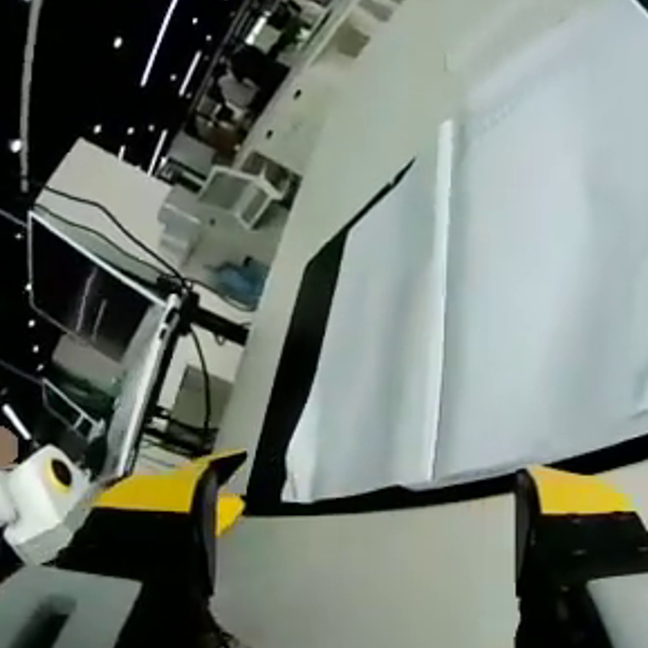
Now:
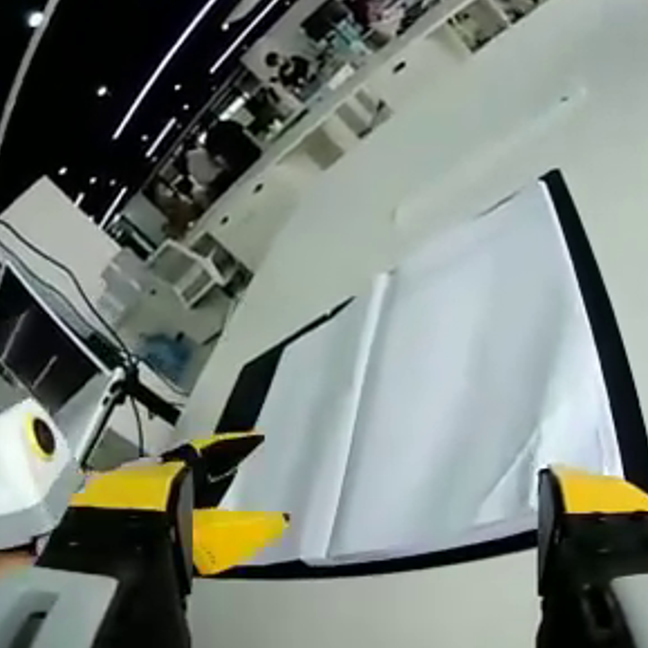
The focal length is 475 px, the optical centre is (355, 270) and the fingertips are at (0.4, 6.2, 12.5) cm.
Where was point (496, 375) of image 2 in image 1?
[628, 199]
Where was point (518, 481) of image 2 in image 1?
out of view
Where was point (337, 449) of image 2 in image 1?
[427, 341]
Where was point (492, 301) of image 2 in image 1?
[591, 111]
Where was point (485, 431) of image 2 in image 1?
[633, 276]
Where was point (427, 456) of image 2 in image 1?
[550, 319]
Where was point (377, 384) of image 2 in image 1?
[467, 247]
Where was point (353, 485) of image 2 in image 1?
[457, 383]
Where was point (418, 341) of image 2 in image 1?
[506, 179]
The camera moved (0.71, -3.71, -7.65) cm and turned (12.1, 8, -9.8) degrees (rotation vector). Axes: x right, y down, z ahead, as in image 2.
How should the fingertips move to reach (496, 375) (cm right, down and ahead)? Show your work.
In image 1: (628, 199)
Lens distortion: too large to triangulate
Estimated depth ≈ 27.2 cm
Right of the camera ≈ 8.5 cm
Down from the camera ≈ 6.4 cm
Offset = (right, down, depth) - fingertips = (8.5, 6.4, 27.2) - (0.4, 6.2, 12.5) = (8.1, 0.2, 14.7) cm
Between the fingers? no
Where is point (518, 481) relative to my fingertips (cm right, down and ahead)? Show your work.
In image 1: out of view, so can't triangulate
Estimated depth ≈ 20.3 cm
Right of the camera ≈ 7.8 cm
Down from the camera ≈ 10.2 cm
Offset = (right, down, depth) - fingertips = (7.8, 10.2, 20.3) - (0.4, 6.2, 12.5) = (7.4, 4.0, 7.8) cm
Between the fingers? no
